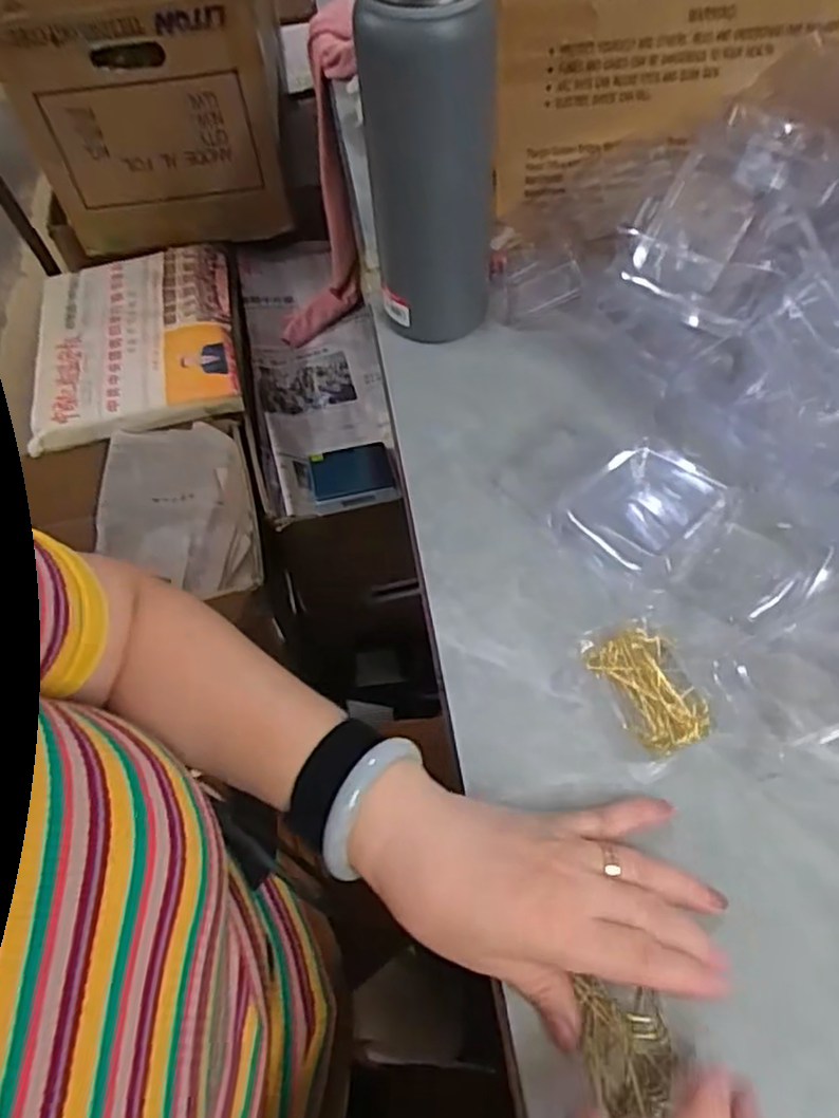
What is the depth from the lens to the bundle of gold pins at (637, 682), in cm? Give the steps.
Edge pixels: (611, 632), (687, 746)
True size parallel to the image plane ≈ 7.4 cm
Size in the image = √((687 - 611)² + (746 - 632)²) = 137 px
Focal length ≈ 720 px
Distance from the camera = focal length × true size / size in the image = 720 × 7.4 / 137 = 38.9 cm
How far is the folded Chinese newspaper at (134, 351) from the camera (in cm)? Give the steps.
Edge pixels: (35, 358), (235, 358)
True size parallel to the image plane ≈ 27.9 cm
Size in the image = 235 - 35 = 200 px
Distance from the camera = focal length × true size / size in the image = 720 × 27.9 / 200 = 100.4 cm
